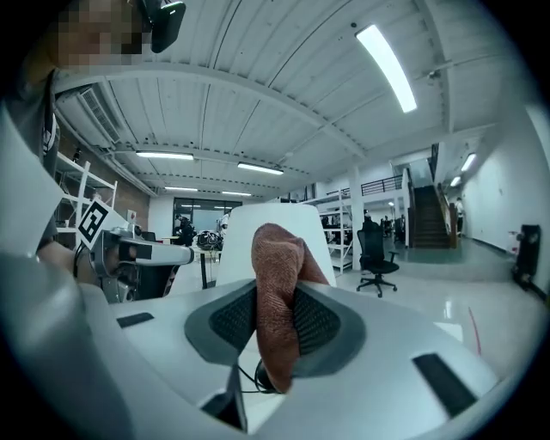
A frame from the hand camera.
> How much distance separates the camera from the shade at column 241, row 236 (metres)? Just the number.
0.16
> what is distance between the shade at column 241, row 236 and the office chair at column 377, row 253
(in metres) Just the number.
2.50
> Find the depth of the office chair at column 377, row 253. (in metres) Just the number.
1.84
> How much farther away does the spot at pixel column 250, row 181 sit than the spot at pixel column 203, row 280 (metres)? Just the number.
2.76
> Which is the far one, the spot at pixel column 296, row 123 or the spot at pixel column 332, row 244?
spot at pixel column 332, row 244
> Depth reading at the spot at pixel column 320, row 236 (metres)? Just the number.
0.17
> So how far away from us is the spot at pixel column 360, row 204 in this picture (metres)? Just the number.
2.73
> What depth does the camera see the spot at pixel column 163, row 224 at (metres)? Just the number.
4.13
